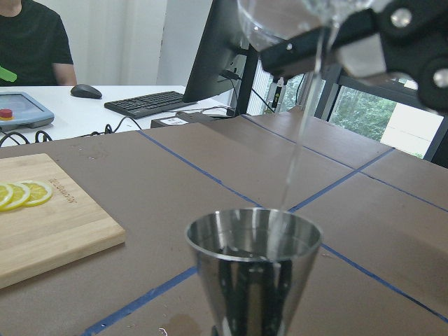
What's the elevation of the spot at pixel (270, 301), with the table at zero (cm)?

Its height is 20.1 cm.

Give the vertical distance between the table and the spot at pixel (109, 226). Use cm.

Its height is 1.7 cm.

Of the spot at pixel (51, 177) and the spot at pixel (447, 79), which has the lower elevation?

The spot at pixel (51, 177) is lower.

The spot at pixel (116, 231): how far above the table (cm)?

Its height is 1.7 cm.

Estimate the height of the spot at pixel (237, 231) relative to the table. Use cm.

It's 19.6 cm up.

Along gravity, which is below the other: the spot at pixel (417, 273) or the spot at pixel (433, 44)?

The spot at pixel (417, 273) is lower.

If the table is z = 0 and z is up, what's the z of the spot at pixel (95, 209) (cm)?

It's 1.7 cm up.

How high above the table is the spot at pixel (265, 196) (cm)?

Its height is 0.0 cm.

